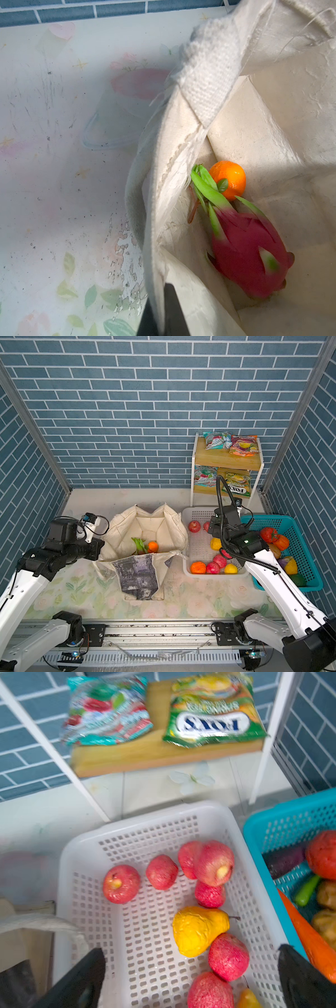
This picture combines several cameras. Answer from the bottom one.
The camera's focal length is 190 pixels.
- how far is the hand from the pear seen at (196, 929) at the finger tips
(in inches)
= 6.7
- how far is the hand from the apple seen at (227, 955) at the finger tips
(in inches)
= 7.3
